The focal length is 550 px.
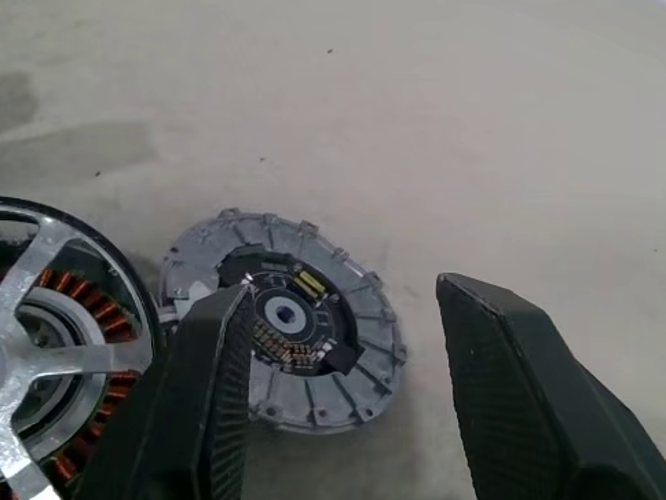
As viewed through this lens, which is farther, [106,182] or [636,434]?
[106,182]

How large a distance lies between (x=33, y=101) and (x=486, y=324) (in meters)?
0.243

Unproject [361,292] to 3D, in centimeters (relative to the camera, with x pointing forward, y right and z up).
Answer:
(19.9, 1.0, -1.6)

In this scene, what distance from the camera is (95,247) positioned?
0.492ft

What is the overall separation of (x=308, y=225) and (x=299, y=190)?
0.035 m

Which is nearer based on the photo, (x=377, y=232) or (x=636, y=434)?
(x=636, y=434)

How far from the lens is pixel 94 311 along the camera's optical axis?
15.5 cm

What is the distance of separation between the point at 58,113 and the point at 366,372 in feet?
0.605

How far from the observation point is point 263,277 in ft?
0.617

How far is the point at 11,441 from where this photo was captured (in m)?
0.120

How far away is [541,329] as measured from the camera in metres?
0.076

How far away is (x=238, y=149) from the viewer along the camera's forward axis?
25.7cm

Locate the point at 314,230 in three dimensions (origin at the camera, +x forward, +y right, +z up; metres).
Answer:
(0.214, -0.008, 0.007)

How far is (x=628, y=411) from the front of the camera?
67mm

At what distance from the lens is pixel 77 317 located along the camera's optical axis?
0.151 metres

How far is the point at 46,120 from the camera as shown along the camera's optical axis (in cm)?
23.8

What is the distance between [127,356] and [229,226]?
0.227ft

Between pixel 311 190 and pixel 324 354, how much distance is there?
9.5cm

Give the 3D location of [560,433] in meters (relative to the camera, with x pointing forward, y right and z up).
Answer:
(0.063, 0.026, -0.021)

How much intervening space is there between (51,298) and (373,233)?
132 mm
